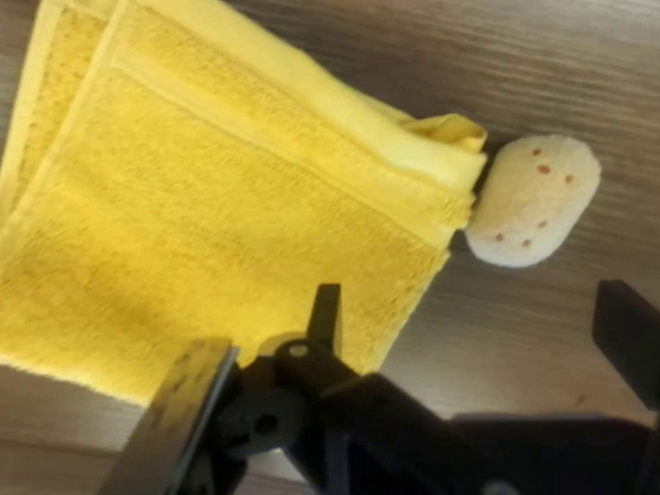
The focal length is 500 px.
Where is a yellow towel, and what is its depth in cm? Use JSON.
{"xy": [215, 184], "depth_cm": 20.6}
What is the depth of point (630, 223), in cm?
22.6
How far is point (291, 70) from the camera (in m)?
0.187
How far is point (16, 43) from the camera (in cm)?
20.6
